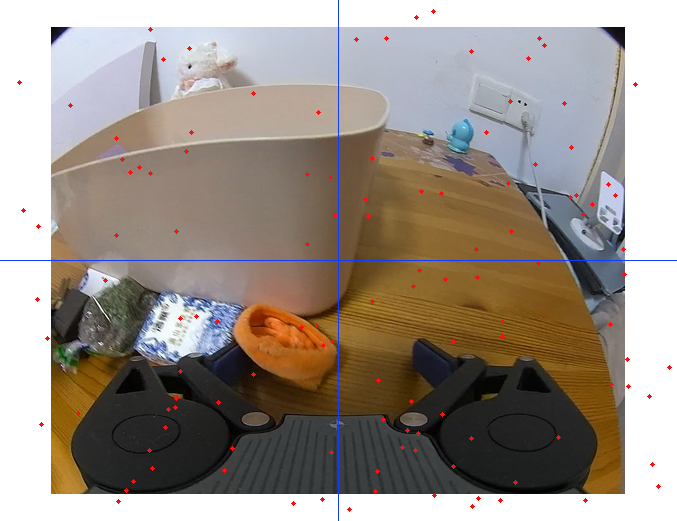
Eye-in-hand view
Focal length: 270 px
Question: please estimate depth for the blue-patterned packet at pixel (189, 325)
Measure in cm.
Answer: 13.7 cm

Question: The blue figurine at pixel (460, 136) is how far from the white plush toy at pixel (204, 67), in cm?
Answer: 53.5 cm

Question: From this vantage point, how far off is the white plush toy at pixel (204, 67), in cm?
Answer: 36.2 cm

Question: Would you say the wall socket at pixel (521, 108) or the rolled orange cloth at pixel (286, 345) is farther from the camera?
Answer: The wall socket

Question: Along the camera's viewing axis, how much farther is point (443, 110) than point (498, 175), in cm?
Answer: 6.1 cm

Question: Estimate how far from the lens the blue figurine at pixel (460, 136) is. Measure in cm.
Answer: 42.6 cm

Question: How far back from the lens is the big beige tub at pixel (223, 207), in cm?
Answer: 10.1 cm

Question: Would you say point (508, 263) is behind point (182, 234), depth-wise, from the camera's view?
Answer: Yes

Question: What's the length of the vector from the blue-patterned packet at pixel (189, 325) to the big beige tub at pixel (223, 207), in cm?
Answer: 7.8 cm

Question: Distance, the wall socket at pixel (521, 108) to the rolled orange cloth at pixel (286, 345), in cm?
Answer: 64.7 cm

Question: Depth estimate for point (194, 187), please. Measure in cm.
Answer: 9.3 cm

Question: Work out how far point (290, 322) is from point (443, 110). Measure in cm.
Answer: 55.5 cm

